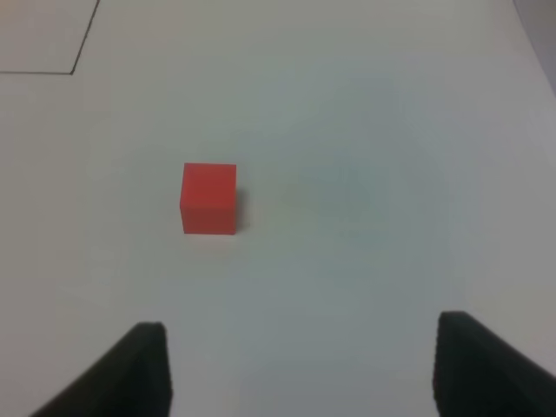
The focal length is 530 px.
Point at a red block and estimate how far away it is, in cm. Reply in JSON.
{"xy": [207, 203], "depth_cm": 38.4}
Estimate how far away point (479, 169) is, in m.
0.48
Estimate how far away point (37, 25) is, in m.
0.56
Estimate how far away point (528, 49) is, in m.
0.60
